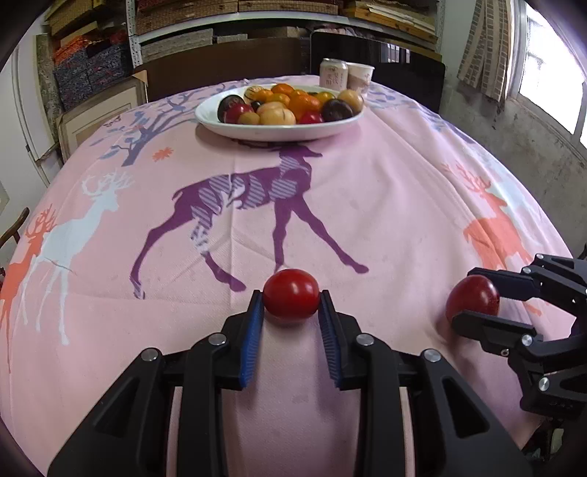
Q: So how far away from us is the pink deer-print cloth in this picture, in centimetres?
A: 19.4 cm.
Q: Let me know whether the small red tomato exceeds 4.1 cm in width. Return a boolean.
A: False
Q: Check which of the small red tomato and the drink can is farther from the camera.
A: The drink can.
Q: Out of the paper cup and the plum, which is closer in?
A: The plum.
